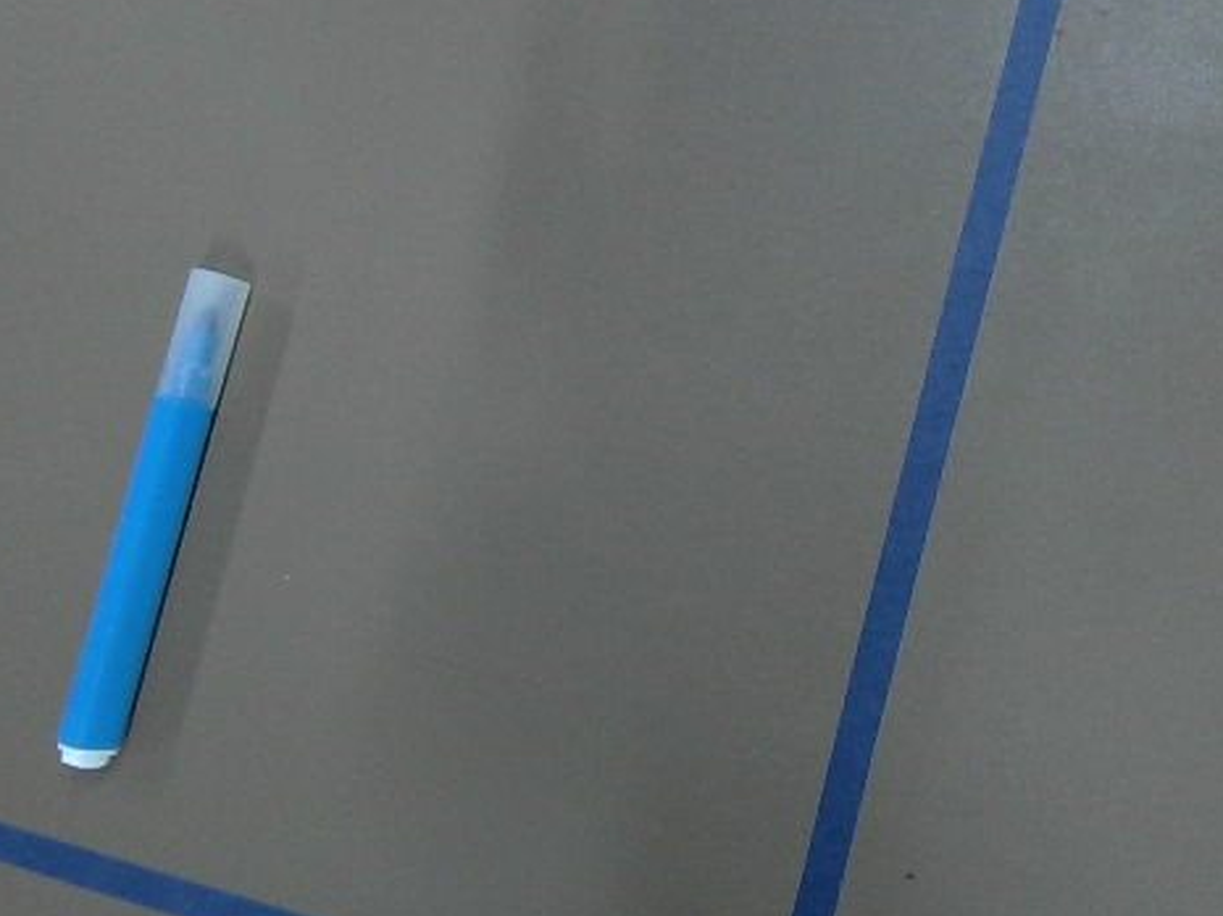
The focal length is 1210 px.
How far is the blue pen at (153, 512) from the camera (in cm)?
31.3
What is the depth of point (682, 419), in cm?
31.3
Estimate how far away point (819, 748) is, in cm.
30.4
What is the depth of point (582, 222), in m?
0.319
